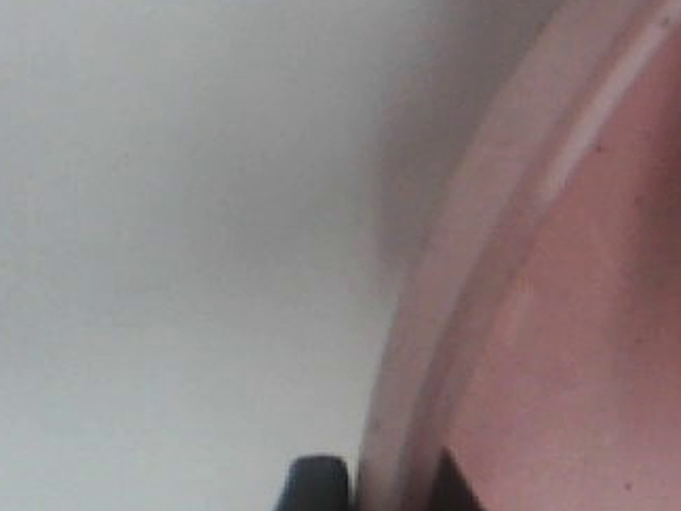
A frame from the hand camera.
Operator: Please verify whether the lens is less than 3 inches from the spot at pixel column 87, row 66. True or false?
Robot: False.
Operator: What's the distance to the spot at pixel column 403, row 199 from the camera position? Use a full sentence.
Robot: Measured from the camera, the spot at pixel column 403, row 199 is 6.2 inches away.
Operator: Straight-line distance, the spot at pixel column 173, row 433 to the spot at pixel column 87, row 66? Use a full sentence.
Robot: The real-world distance between the spot at pixel column 173, row 433 and the spot at pixel column 87, row 66 is approximately 2.4 inches.
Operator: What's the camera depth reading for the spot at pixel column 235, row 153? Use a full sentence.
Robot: Measured from the camera, the spot at pixel column 235, row 153 is 5.9 inches away.
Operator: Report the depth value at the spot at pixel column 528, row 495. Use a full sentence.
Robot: The image puts the spot at pixel column 528, row 495 at a depth of 4.8 inches.
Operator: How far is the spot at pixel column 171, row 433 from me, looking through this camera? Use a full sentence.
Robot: The spot at pixel column 171, row 433 lies at roughly 6.7 inches from the camera.
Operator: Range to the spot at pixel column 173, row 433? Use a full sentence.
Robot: From the viewpoint of this photo, the spot at pixel column 173, row 433 is 6.7 inches away.
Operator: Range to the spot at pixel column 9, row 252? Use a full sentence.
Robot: Looking through the camera, the spot at pixel column 9, row 252 is about 6.1 inches away.
